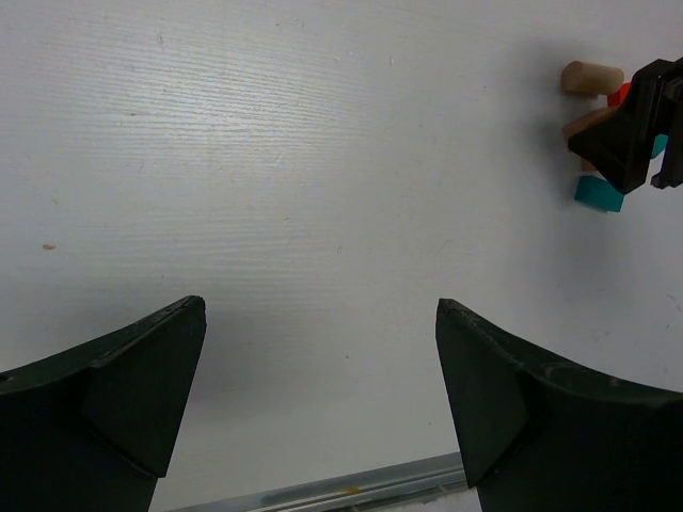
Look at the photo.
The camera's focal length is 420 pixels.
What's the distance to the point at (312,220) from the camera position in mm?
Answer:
Somewhere near 323 millimetres.
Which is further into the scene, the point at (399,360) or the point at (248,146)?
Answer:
It would be the point at (399,360).
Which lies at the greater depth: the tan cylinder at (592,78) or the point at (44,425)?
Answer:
The tan cylinder at (592,78) is more distant.
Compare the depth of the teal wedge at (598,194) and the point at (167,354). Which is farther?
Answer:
The teal wedge at (598,194) is further.
